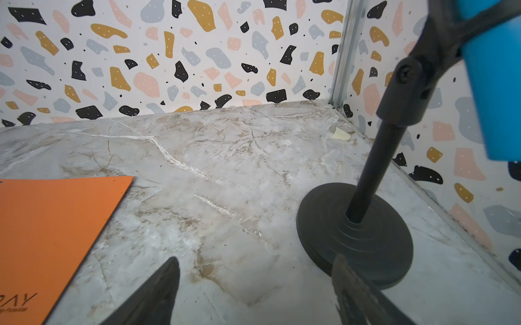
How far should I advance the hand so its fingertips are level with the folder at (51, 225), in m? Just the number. 0.107
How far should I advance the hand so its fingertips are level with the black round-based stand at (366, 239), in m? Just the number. 0.062
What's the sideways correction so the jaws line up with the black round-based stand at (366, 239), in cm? 10.8 to the right
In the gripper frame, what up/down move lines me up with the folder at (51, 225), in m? 0.079 down
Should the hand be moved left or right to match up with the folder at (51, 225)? left
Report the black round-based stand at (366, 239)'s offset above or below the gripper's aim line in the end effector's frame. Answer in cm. 5.5 down
